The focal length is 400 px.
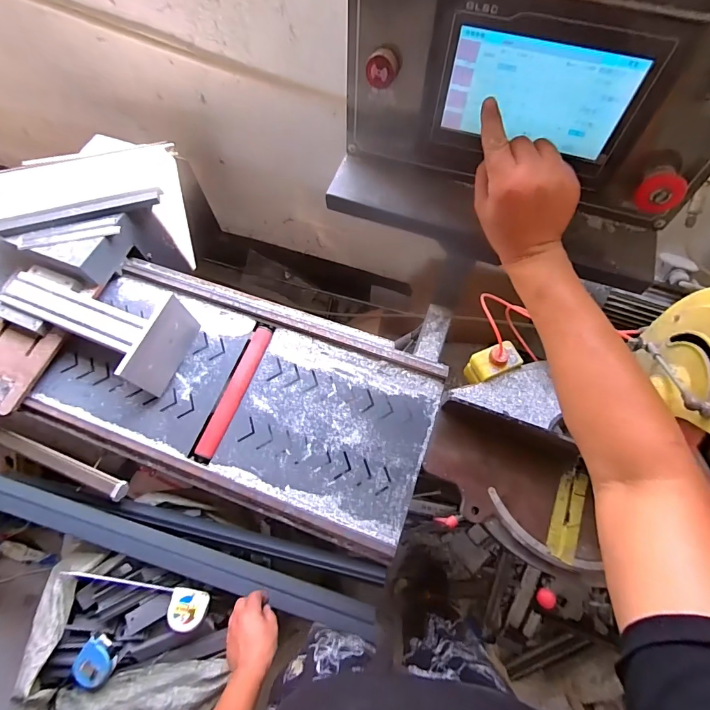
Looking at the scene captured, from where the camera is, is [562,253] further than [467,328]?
No

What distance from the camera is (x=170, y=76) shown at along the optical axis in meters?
0.998

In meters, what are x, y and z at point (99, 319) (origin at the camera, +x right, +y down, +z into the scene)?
(-0.565, -0.079, 0.893)

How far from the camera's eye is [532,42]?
1.049 ft

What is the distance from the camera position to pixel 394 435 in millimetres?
839

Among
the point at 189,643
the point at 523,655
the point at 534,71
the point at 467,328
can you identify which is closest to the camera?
the point at 534,71

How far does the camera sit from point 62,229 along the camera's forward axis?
36.70 inches

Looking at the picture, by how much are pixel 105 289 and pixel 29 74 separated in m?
0.791

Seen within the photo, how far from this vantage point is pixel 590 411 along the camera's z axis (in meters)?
0.340

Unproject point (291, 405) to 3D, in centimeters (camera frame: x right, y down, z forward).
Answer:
(-13.6, 10.8, 86.8)

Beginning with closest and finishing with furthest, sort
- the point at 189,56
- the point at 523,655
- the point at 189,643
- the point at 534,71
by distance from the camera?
1. the point at 534,71
2. the point at 189,643
3. the point at 189,56
4. the point at 523,655

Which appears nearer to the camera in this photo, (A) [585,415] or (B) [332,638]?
(A) [585,415]

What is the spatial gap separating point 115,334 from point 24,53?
92.9cm

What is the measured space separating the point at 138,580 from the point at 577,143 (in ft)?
3.272

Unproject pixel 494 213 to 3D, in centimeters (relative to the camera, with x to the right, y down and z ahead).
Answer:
(13.2, -13.3, 36.8)

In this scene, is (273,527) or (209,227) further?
(209,227)

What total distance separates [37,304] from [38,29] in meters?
0.776

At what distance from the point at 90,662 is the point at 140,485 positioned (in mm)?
832

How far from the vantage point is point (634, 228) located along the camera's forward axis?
427mm

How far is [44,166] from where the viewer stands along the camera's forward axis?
0.975m

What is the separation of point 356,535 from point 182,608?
34.6cm

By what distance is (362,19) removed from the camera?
0.352 meters

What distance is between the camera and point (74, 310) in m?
0.878
